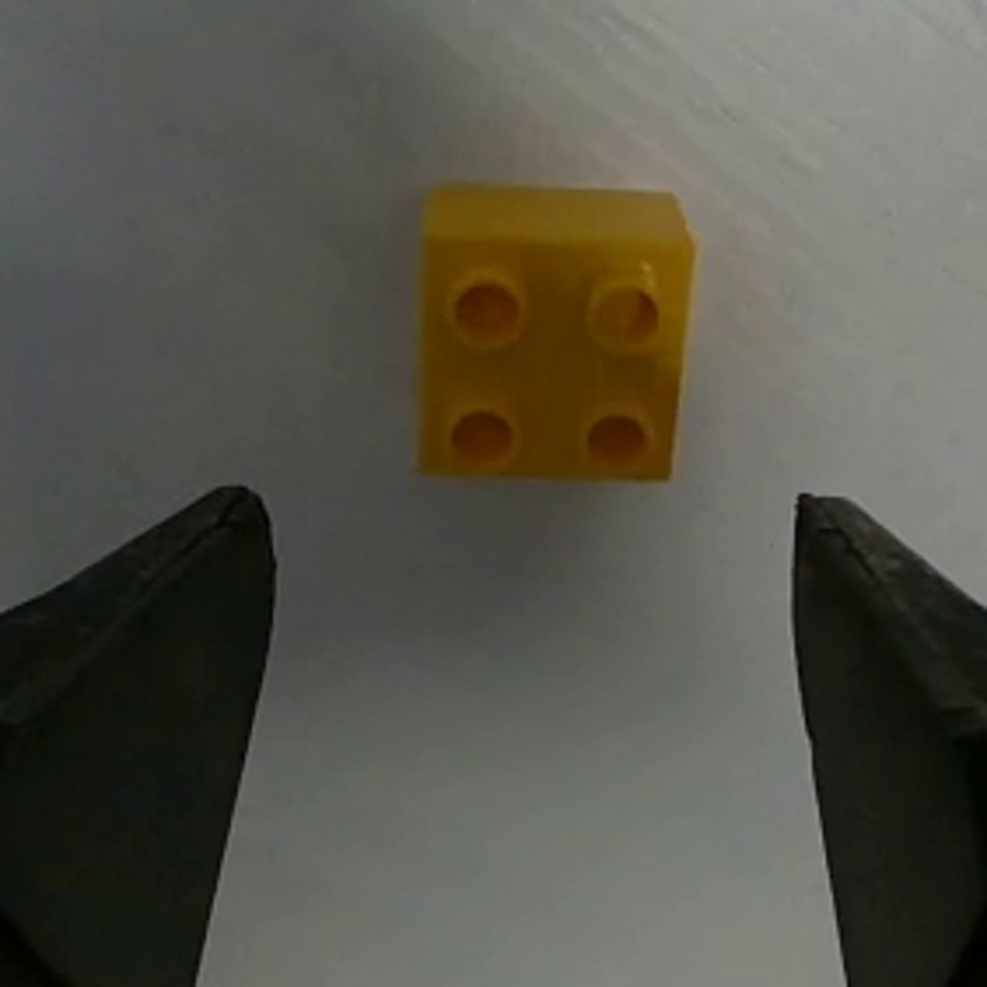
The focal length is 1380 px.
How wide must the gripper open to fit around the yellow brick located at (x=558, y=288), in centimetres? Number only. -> 3.0
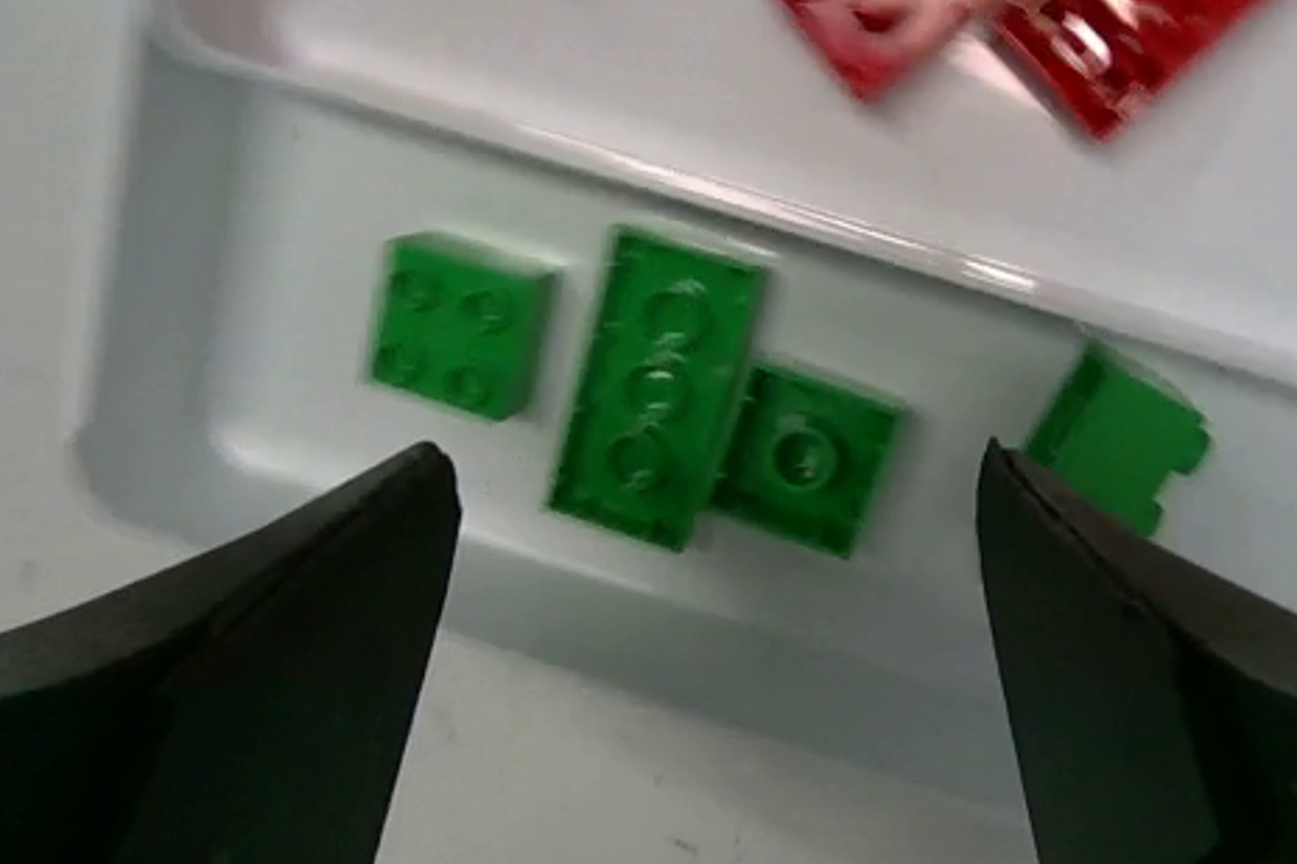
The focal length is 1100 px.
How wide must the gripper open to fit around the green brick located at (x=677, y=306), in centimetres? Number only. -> 3.3
